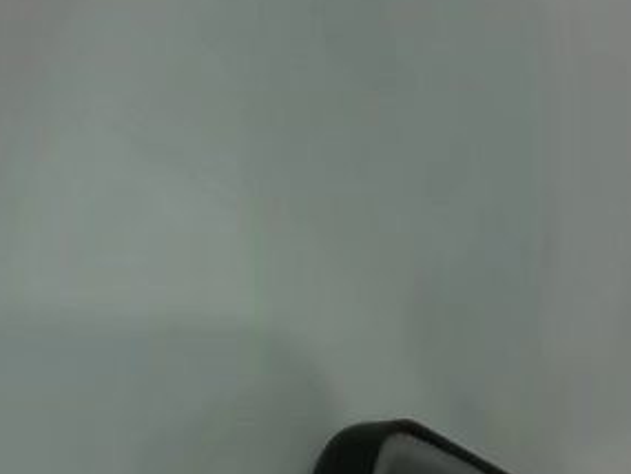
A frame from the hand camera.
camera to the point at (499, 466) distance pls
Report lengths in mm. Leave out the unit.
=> 229
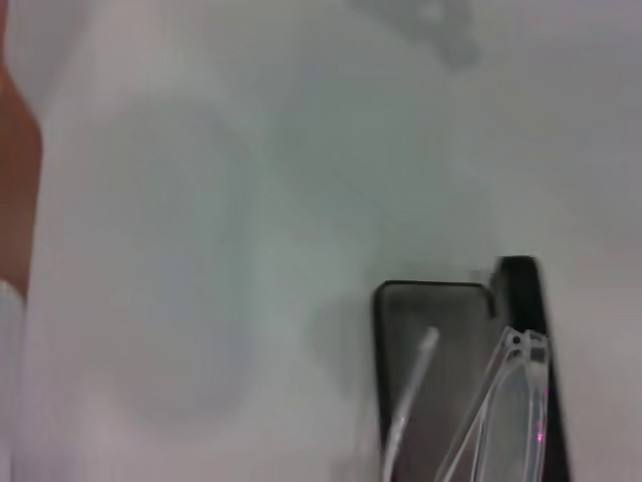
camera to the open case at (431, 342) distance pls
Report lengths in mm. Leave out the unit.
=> 310
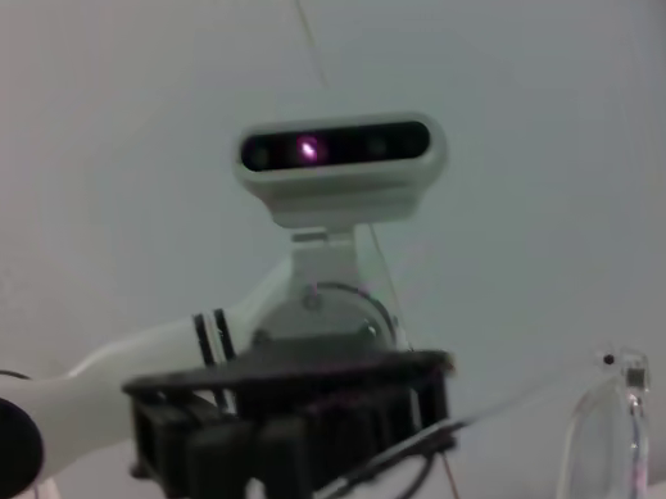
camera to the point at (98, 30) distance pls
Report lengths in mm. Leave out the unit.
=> 760
